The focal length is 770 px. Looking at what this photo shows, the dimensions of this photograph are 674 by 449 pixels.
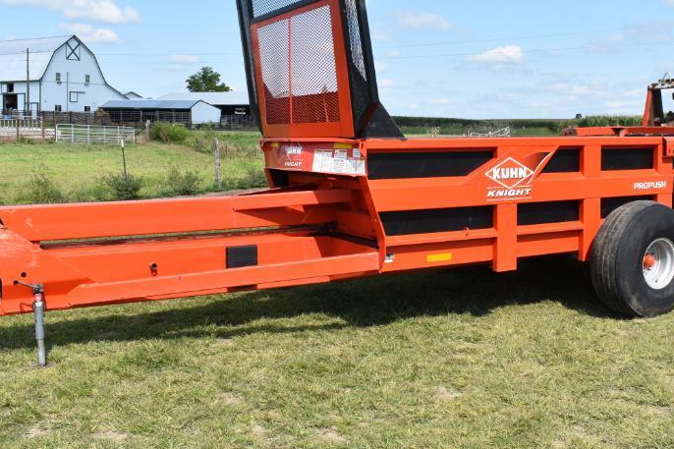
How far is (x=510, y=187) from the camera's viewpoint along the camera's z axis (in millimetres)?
5733

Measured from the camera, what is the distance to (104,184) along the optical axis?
47.5 feet

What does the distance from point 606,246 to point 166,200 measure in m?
3.31

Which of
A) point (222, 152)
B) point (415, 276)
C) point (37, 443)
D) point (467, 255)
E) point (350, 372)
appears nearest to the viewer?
point (37, 443)

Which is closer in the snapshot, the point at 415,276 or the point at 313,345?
the point at 313,345

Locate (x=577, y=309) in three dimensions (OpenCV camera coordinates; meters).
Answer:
(1.98, 0.70, 6.30)

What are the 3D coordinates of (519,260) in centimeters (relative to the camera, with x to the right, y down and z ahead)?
(177, 35, 744)

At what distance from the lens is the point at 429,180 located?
5.49 m

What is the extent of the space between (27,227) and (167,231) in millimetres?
903

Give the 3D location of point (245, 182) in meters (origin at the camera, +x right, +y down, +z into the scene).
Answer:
(-1.90, -0.88, 15.95)

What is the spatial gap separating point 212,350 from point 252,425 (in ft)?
4.21

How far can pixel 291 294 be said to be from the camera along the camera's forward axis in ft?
22.8

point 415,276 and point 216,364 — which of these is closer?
point 216,364

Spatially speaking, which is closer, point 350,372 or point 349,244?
point 350,372

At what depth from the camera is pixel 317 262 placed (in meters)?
5.39

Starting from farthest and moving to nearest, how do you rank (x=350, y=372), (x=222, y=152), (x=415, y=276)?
(x=222, y=152)
(x=415, y=276)
(x=350, y=372)

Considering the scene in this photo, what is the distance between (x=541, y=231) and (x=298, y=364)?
2248 mm

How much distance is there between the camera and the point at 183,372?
4.85m

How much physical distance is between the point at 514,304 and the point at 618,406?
232cm

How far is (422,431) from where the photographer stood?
3950mm

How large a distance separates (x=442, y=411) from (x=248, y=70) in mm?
3794

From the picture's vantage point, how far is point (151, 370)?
4889 millimetres

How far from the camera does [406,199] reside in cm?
537
